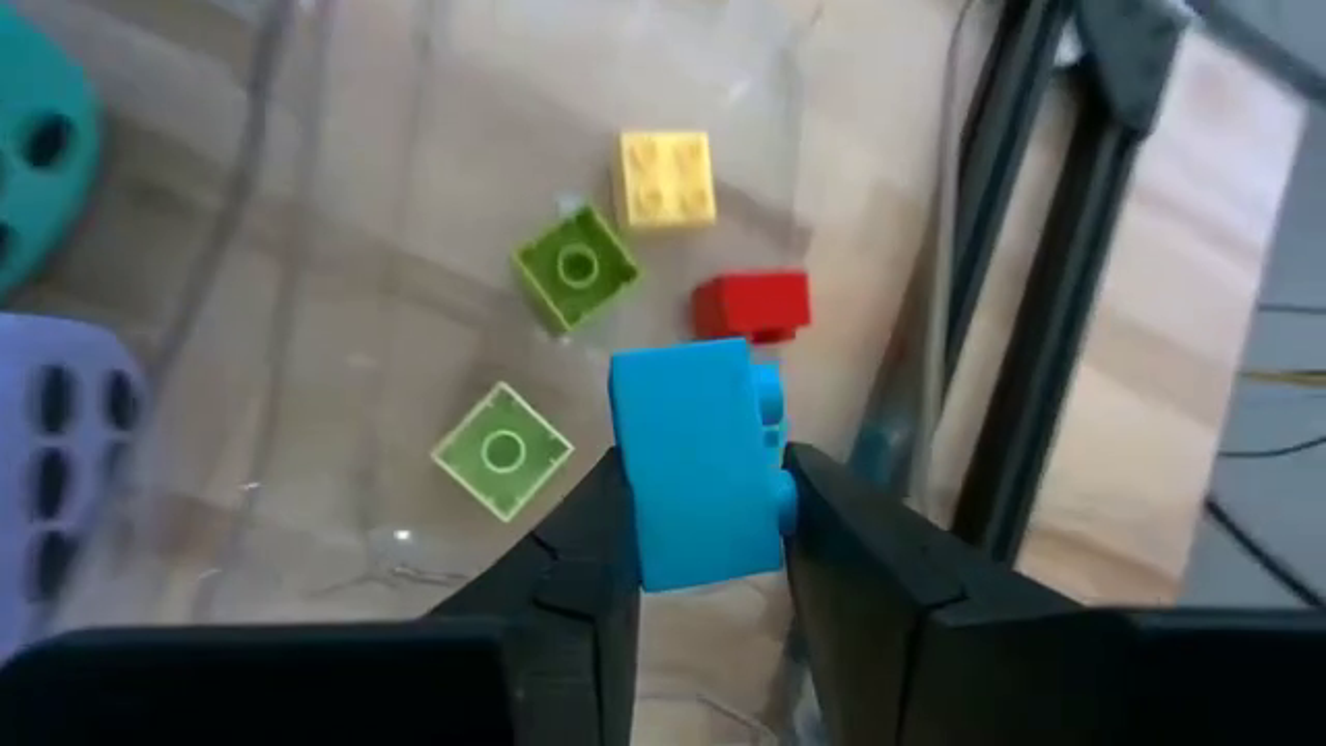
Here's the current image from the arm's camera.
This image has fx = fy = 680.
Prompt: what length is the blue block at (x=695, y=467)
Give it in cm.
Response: 3.2 centimetres

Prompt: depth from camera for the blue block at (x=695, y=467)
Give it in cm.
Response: 9.1 centimetres

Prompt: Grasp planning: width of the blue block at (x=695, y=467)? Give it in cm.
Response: 2.2 centimetres

